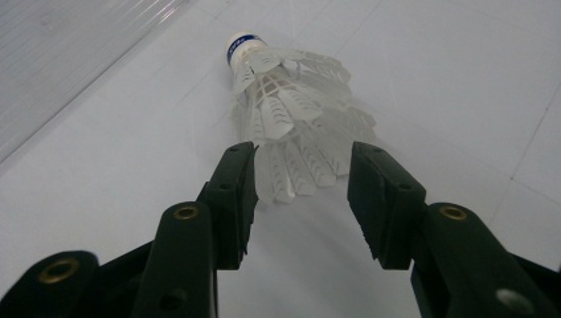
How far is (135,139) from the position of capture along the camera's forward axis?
17.3cm

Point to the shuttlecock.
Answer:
(291, 125)

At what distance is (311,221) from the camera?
147 mm

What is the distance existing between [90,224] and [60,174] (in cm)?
4.0

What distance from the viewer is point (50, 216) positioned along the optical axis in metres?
0.159

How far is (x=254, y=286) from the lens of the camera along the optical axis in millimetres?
137

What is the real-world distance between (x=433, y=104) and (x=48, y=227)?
8.99 inches

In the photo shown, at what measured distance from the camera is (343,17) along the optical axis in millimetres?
198

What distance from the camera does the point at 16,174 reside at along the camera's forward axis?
0.170 metres

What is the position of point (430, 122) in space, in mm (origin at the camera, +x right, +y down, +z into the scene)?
(86, -21, 164)

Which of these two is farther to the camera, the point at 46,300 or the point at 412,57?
the point at 412,57

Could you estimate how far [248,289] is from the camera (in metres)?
0.137

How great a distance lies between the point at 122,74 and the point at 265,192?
130 mm

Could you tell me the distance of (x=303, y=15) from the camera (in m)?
0.202

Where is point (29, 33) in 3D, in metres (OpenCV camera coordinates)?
(-0.186, -0.093, 0.212)

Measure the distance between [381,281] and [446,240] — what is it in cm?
8.4

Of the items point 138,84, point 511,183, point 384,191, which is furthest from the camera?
point 138,84

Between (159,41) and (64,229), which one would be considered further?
(159,41)
